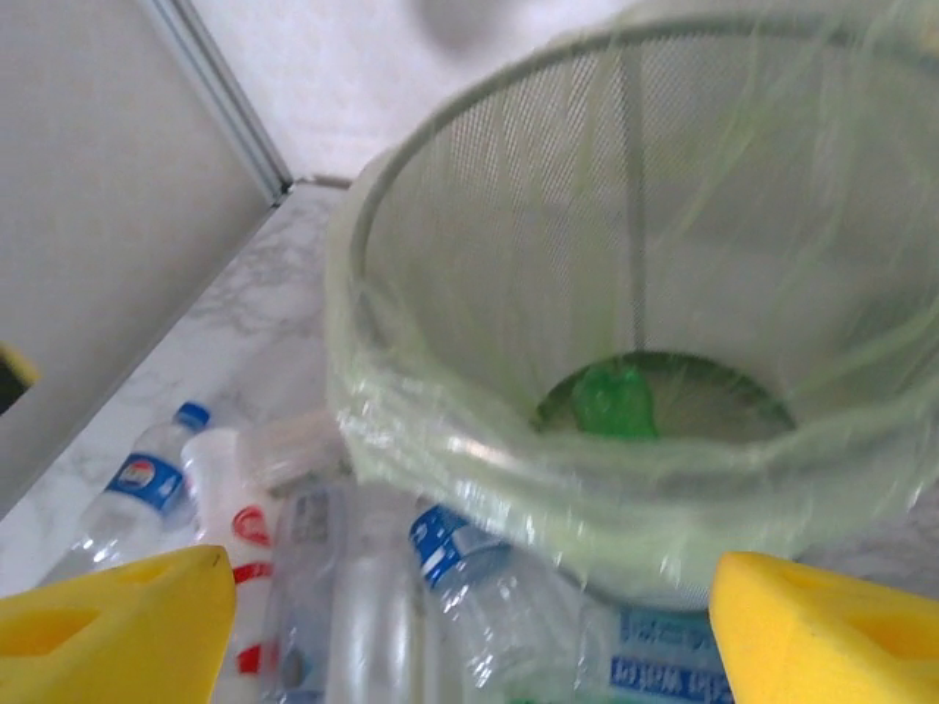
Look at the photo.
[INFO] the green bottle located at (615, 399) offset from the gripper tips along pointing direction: 34.5 cm
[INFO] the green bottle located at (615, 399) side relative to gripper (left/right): Right
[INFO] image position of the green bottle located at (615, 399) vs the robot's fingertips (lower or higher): Higher
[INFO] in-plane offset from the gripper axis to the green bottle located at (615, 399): Right 11.5 cm and down 15.6 cm
